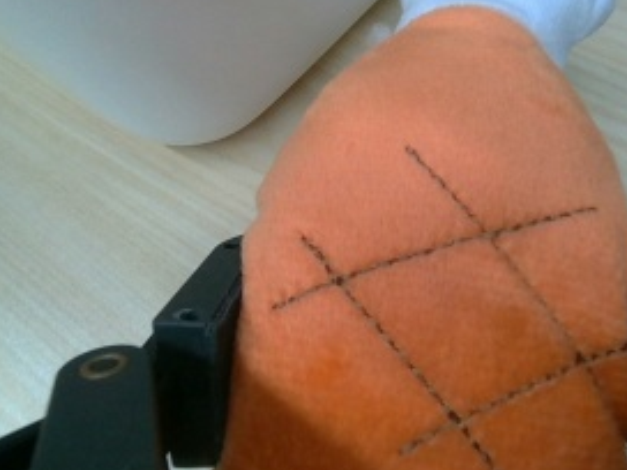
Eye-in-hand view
1. Camera-to-surface at (194, 130) range? [cm]
It's roughly 15.1 cm from the lens.
2. Quick one: depth of the surface at (404, 445)? [cm]
It's roughly 6.4 cm from the lens.
3. How far away from the viewer does the surface at (178, 335) sit? [cm]
Looks like 7.1 cm.
4. How far is the surface at (618, 330) from me, looking through this camera? [cm]
Depth: 6.7 cm.
5. Depth estimate for the surface at (588, 300), please. [cm]
Somewhere near 6.7 cm.
